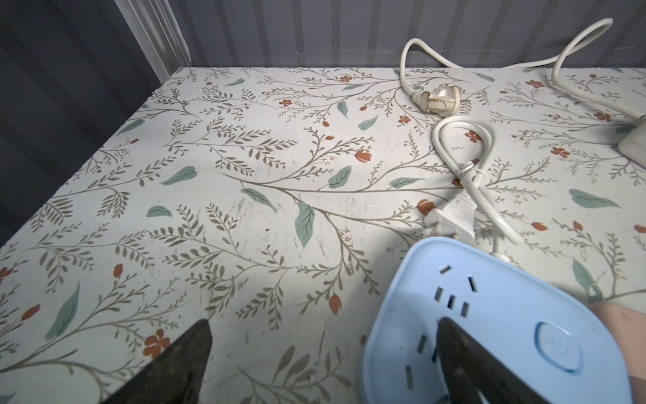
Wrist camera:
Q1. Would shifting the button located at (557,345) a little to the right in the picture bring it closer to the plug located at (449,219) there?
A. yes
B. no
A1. B.

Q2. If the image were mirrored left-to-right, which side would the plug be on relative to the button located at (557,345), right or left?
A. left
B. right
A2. B.

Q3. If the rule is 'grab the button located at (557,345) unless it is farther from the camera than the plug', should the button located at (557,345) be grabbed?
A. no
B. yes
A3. B.

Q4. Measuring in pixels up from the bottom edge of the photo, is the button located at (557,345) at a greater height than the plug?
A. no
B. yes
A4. A.

